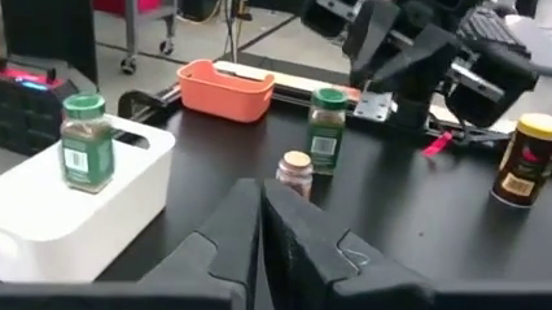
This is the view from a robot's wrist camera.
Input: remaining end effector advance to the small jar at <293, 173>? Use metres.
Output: 0.323
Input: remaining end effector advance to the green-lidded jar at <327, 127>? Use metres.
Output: 0.396
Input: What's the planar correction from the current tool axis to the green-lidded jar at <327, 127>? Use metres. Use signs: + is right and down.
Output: (0.121, 0.131)
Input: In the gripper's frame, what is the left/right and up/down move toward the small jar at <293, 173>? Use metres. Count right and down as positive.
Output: (0.069, 0.157)
